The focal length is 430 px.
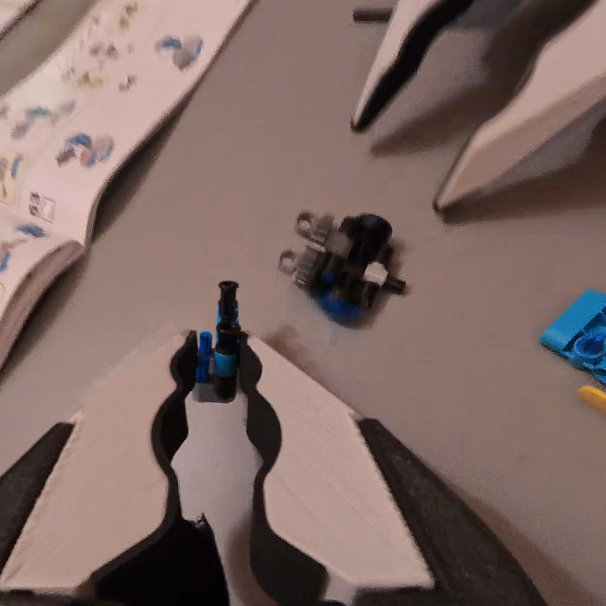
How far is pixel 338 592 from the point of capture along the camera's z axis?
6.0 centimetres

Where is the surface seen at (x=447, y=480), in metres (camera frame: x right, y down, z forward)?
(0.046, 0.058, 0.142)

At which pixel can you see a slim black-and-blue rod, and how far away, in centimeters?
(225,341), 13.0 centimeters

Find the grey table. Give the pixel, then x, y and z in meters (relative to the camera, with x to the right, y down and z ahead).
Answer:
[266,142], at (-0.021, -0.076, 0.228)

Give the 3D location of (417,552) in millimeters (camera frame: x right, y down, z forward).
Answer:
(18, 39, 66)

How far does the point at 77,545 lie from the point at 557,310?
16.4cm

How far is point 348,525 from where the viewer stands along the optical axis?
0.226ft

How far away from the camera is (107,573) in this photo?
5.4 cm

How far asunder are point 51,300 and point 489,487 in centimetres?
20.6

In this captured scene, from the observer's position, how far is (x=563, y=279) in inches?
6.72

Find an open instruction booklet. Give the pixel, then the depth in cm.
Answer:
(23, 219), 22.5 cm

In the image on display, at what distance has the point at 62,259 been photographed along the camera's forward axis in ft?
0.671

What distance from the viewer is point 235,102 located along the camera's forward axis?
0.246 meters

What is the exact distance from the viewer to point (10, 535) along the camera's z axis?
0.185 feet

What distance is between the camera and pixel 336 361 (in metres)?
0.167

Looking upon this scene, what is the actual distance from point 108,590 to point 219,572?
0.096 m
